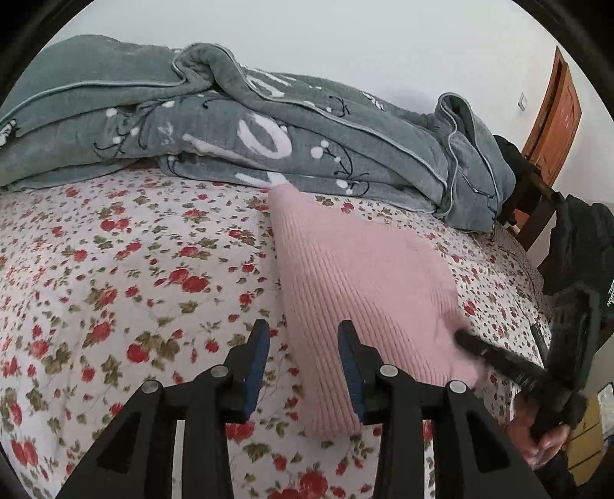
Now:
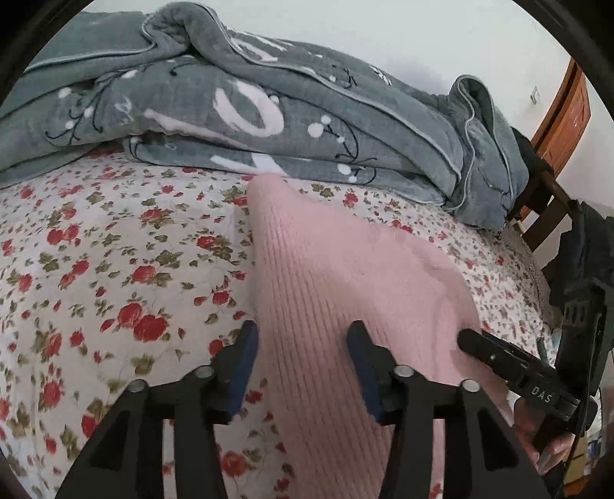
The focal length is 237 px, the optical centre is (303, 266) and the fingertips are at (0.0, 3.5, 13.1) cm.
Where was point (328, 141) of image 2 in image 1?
[327, 161]
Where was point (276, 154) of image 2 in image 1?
[287, 172]
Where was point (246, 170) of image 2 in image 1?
[263, 185]
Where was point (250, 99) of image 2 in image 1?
[265, 128]
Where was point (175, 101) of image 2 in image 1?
[208, 129]
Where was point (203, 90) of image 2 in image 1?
[229, 120]
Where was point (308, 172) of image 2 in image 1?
[312, 187]
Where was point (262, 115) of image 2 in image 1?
[274, 141]
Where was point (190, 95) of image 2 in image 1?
[219, 124]
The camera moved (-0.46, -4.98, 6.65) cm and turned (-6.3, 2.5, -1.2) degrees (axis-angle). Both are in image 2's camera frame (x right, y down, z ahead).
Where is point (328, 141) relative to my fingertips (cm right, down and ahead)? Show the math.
In image 1: (327, 161)
Lens distortion: too large to triangulate
Estimated depth ≈ 29.0 cm
Right of the camera ≈ 3.5 cm
Down from the camera ≈ -17.2 cm
From the fingertips = (right, down, depth) − fingertips = (3.5, -17.2, 29.0) − (0.0, 3.5, 13.1) = (3.5, -20.7, 15.9) cm
Between the fingers? no
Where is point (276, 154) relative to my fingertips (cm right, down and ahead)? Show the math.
In image 1: (287, 172)
Lens distortion: too large to triangulate
Estimated depth ≈ 28.6 cm
Right of the camera ≈ -3.5 cm
Down from the camera ≈ -14.8 cm
From the fingertips = (right, down, depth) − fingertips = (-3.5, -14.8, 28.6) − (0.0, 3.5, 13.1) = (-3.5, -18.3, 15.5) cm
Between the fingers? no
